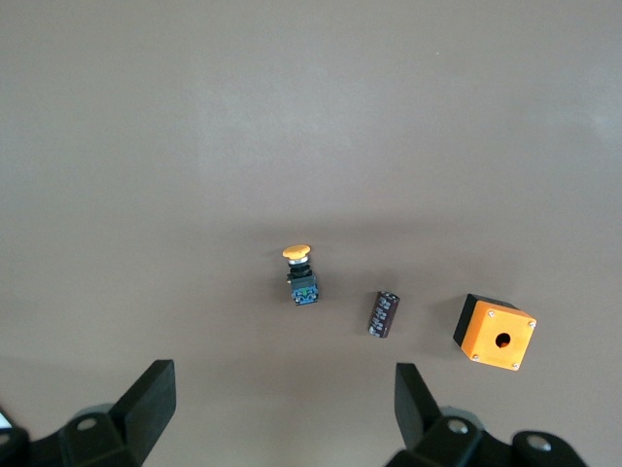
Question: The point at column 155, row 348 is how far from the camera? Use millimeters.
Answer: 567 millimetres

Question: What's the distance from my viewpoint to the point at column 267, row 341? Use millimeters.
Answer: 567 millimetres

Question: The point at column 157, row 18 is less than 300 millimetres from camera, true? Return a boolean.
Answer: false

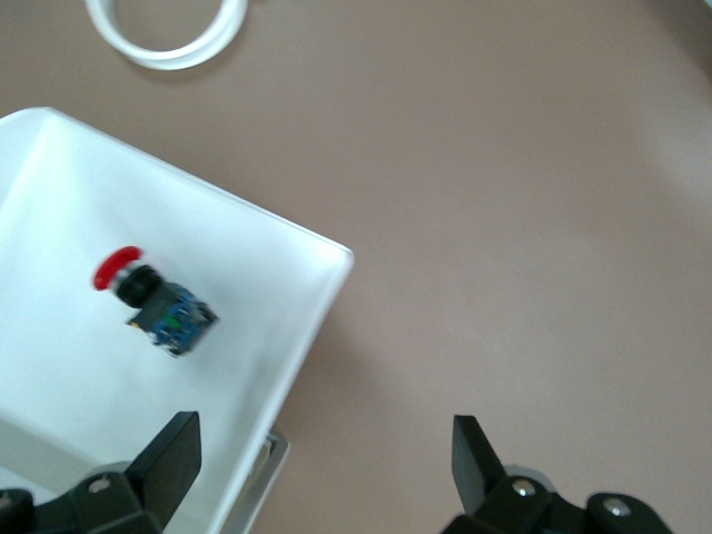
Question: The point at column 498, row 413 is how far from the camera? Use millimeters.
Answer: 434 millimetres

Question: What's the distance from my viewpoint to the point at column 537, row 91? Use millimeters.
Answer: 447 millimetres

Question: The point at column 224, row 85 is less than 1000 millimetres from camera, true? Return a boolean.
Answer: true

